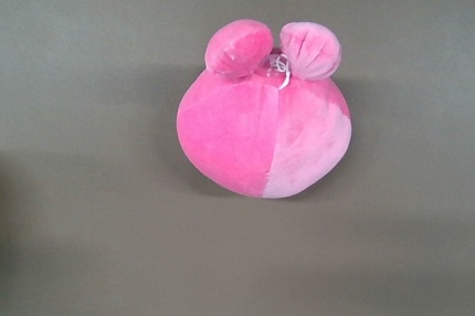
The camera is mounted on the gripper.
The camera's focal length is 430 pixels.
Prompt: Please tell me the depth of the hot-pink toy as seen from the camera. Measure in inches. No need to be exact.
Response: 15 inches.

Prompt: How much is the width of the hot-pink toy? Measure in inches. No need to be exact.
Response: 7 inches.

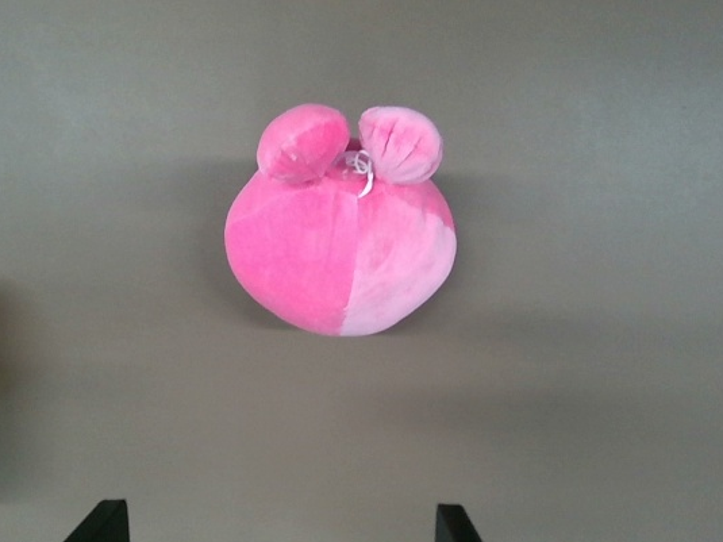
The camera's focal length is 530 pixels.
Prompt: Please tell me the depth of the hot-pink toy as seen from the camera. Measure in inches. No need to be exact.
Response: 14 inches.

